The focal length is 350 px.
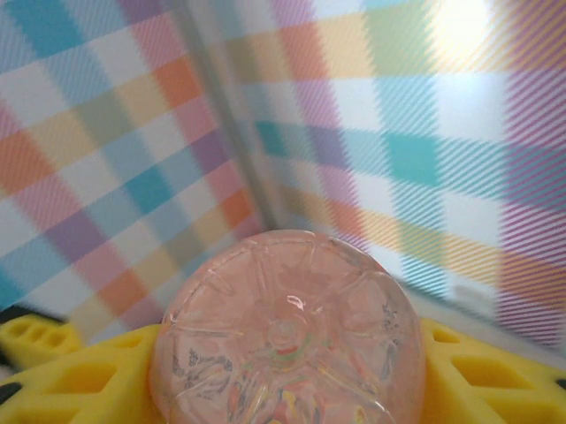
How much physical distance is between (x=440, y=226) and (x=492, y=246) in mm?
80

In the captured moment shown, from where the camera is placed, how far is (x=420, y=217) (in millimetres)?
592

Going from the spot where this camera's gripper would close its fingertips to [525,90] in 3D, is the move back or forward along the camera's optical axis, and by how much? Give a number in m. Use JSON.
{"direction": "forward", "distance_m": 0.277}

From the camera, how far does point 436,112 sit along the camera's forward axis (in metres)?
0.46

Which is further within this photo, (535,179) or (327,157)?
(327,157)

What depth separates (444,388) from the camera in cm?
6.1

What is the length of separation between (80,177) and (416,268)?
26.99 inches

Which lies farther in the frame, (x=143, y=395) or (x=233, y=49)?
(x=233, y=49)

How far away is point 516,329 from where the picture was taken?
57.8 centimetres

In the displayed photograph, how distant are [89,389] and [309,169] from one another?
0.70 meters

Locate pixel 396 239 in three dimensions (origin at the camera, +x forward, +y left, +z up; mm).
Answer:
(670, -227, -51)

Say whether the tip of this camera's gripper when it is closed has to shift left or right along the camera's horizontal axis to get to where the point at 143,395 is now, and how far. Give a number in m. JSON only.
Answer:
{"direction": "left", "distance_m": 0.027}

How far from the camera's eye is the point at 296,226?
940mm

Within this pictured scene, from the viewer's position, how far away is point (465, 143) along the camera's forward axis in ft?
1.49

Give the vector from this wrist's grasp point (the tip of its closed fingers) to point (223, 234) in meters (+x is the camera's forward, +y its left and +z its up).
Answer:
(0.850, 0.152, -0.023)

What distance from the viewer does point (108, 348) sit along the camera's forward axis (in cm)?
7.6

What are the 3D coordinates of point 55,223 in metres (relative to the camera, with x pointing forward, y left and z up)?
(0.671, 0.436, -0.021)

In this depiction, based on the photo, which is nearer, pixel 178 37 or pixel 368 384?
pixel 368 384

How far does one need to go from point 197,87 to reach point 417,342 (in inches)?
31.98

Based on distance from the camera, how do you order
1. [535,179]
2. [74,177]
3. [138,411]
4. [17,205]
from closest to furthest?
[138,411], [535,179], [17,205], [74,177]

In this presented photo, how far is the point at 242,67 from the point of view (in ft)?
2.32

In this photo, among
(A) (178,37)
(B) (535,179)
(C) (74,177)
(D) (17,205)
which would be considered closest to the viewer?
(B) (535,179)

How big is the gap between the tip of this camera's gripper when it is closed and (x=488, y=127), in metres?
0.44

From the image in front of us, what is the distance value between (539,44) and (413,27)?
0.13 metres

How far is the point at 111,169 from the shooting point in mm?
714

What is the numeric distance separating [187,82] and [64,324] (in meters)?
0.65

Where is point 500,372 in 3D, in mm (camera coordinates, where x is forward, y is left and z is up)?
(66, -43, -31)
